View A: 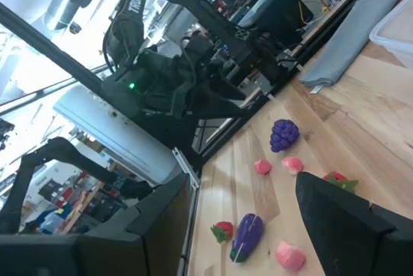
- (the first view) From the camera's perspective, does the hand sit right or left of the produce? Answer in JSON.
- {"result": "left"}
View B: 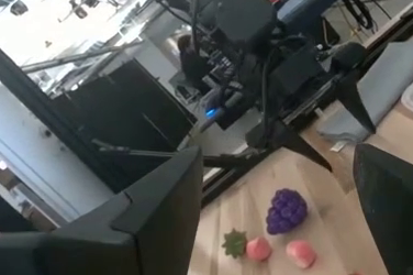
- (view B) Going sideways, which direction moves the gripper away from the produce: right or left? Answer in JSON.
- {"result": "left"}
